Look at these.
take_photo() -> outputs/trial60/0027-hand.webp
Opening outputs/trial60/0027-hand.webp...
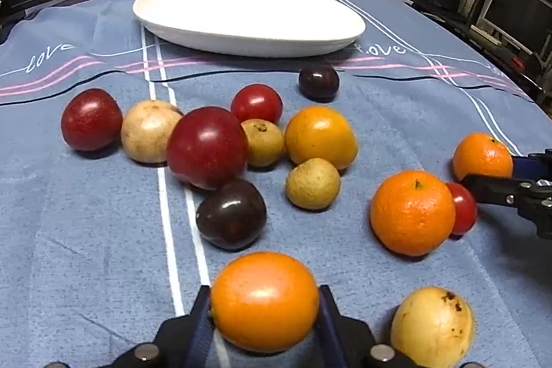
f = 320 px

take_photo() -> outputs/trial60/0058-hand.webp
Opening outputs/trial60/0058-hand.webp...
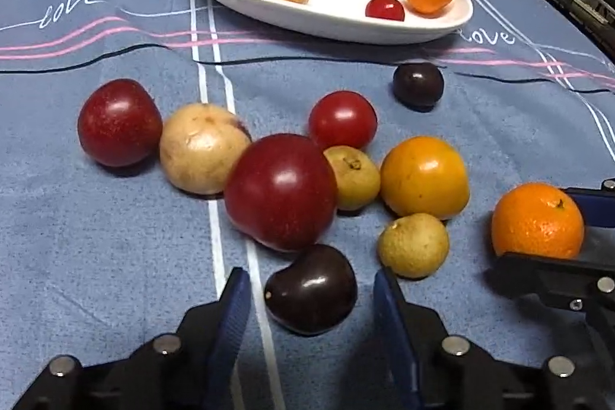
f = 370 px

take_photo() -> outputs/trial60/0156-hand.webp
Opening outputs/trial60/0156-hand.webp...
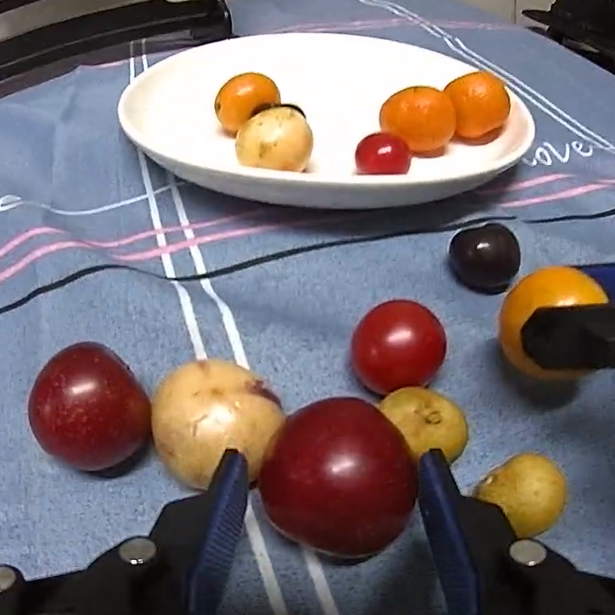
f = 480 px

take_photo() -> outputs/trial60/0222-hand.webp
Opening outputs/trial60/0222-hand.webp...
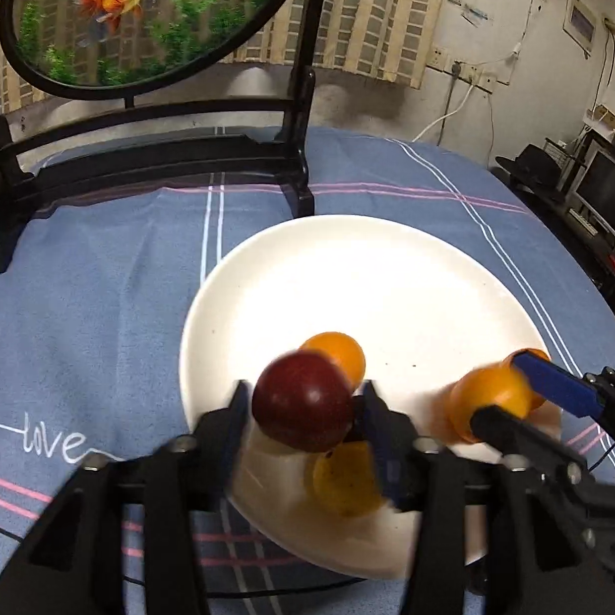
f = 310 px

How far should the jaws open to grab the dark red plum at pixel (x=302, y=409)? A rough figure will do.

About 4 centimetres.

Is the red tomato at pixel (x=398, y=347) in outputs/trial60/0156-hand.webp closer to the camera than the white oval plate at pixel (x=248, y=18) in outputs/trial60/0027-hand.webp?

Yes.

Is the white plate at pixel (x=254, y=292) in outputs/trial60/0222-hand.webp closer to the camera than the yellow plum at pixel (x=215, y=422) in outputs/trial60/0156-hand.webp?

No.

